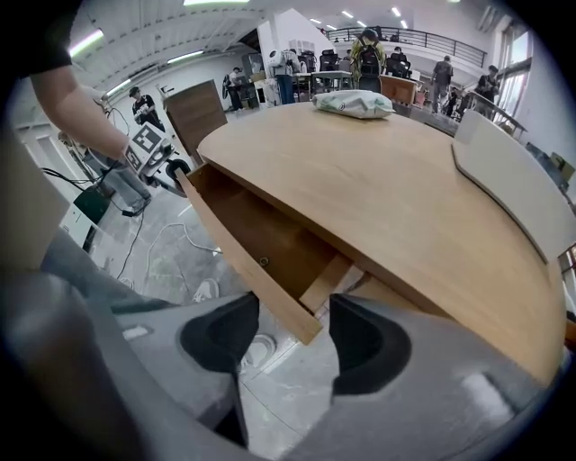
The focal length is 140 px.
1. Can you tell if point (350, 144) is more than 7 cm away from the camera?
yes
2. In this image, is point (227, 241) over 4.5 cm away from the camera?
yes
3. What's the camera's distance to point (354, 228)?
about 8.4 cm
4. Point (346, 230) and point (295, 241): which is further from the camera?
point (295, 241)
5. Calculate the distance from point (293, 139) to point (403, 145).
about 16.5 cm
